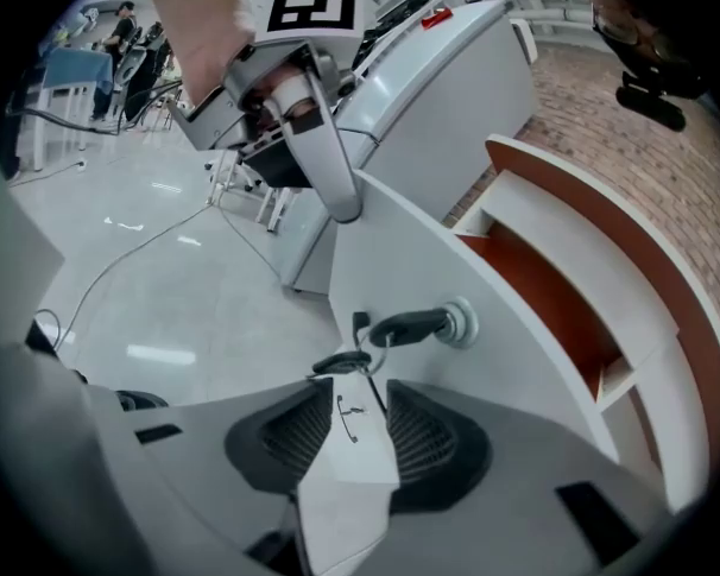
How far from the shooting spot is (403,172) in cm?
56.9

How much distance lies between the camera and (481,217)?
25.1 cm

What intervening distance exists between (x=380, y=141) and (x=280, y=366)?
31.38 inches

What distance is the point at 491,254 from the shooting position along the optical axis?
0.894ft

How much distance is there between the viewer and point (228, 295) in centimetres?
60.0

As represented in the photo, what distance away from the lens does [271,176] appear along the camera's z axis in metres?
0.159

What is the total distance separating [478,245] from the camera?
267mm

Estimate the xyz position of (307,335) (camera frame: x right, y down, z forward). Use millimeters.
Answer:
(-215, 194, 699)

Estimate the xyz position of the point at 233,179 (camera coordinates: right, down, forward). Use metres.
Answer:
(-1.052, -0.907, 1.175)

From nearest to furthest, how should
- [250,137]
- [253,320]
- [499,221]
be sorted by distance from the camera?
[250,137] < [499,221] < [253,320]

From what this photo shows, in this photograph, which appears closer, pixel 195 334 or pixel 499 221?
pixel 499 221

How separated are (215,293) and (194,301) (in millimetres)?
86

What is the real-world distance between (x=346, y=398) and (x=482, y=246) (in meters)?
0.429

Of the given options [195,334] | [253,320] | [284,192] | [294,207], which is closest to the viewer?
[195,334]

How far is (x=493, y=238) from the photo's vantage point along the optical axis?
26.7 centimetres

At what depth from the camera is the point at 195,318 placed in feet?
1.512

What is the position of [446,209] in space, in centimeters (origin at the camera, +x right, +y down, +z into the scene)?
(41.2, -37.6, 77.2)

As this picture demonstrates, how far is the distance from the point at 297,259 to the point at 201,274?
0.403 metres

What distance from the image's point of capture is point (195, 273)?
1.823ft

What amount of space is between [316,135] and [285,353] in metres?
0.644

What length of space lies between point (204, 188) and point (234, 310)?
109.1cm

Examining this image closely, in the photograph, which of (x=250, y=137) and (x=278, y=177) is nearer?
(x=250, y=137)

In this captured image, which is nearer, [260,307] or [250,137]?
[250,137]
